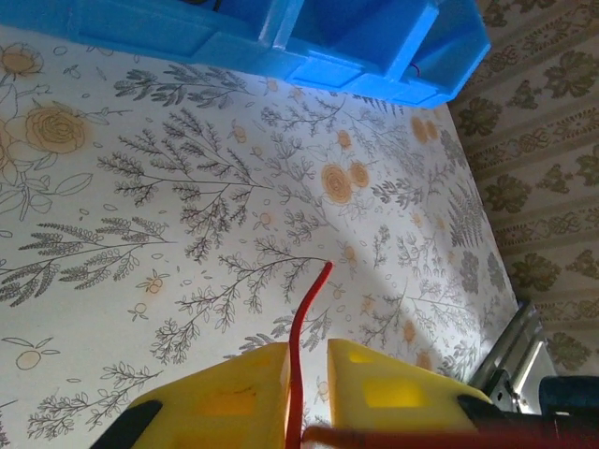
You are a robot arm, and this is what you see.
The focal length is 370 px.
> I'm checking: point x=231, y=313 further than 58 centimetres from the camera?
No
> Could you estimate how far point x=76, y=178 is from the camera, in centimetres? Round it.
Point x=76, y=178 appears at a camera distance of 19 centimetres.
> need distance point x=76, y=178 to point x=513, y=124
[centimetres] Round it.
Going straight from point x=76, y=178 to point x=513, y=124 covers 63 centimetres.
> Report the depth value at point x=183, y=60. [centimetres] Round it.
The camera is separated from point x=183, y=60 by 23 centimetres.
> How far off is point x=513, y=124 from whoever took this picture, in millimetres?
From the lens, point x=513, y=124 is about 592 millimetres away.
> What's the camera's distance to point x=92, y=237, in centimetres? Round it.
Looking through the camera, point x=92, y=237 is about 19 centimetres away.
